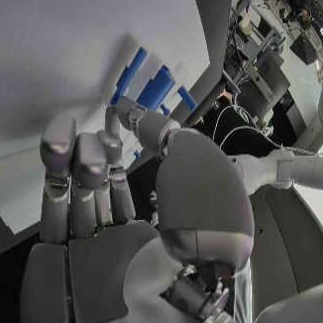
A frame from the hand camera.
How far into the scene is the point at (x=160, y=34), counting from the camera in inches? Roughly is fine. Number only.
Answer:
4
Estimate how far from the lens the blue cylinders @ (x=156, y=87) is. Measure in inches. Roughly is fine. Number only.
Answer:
5
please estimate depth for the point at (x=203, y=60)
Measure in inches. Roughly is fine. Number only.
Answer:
10
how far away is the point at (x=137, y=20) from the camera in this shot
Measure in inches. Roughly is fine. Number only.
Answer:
3
